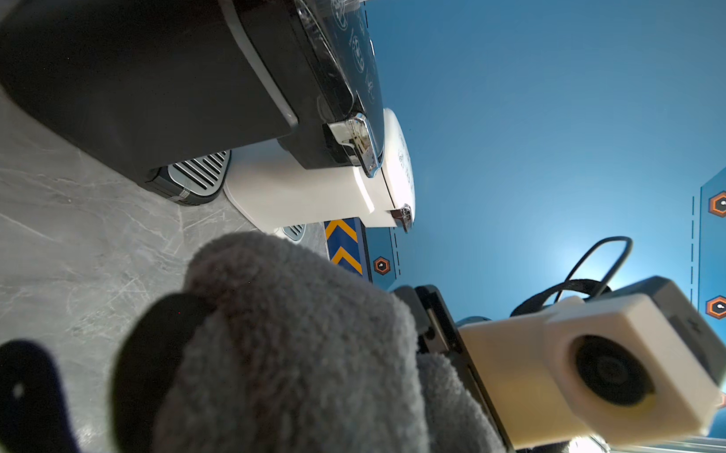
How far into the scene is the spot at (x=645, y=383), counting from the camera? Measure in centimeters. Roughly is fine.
9 centimeters.

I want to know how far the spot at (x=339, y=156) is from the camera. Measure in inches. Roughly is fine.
11 inches.

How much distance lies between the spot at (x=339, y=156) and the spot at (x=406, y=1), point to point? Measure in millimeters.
543 millimeters.

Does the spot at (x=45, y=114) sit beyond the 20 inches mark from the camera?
Nope.

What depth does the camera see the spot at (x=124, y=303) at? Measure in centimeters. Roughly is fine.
28 centimeters.

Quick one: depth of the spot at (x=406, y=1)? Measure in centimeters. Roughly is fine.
62 centimeters.

